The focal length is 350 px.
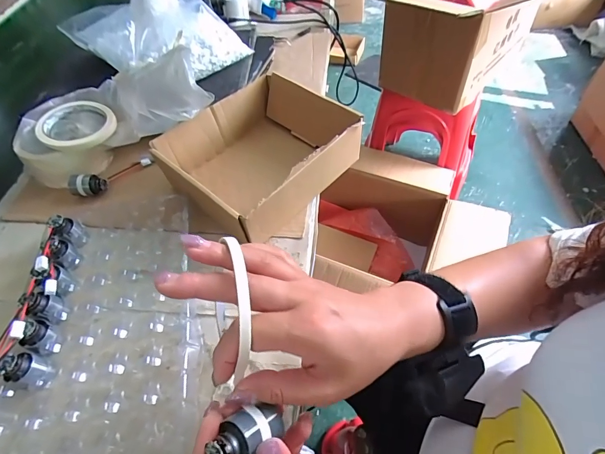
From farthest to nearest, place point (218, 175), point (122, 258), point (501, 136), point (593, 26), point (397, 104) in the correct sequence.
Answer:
1. point (593, 26)
2. point (501, 136)
3. point (397, 104)
4. point (218, 175)
5. point (122, 258)

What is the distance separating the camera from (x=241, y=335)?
198 millimetres

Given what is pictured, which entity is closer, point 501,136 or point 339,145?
point 339,145

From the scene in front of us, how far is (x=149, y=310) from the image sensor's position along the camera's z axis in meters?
0.373

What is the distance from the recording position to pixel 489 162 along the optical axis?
1365 millimetres

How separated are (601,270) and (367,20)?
2.387 meters

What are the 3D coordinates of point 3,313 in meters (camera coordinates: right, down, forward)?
(-0.334, 0.097, 0.385)

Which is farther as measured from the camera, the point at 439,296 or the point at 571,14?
the point at 571,14

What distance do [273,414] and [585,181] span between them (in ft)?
5.220

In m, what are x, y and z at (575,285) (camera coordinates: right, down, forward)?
(0.188, 0.040, 0.238)

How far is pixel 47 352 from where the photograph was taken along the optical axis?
338mm

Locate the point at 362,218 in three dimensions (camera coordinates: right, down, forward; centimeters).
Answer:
(19.6, -2.8, 112.9)

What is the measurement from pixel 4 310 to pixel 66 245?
9.5cm

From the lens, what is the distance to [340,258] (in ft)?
3.810

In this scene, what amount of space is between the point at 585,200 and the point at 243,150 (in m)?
1.377

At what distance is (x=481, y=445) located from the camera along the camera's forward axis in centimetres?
29.3

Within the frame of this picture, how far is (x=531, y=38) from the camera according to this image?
6.128 feet

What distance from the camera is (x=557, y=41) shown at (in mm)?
1956

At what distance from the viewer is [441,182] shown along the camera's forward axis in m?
1.051

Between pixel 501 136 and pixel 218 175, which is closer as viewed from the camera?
pixel 218 175

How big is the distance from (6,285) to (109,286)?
0.136m

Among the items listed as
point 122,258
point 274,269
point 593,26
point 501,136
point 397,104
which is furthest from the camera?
point 593,26

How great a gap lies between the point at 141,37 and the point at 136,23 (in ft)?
0.067
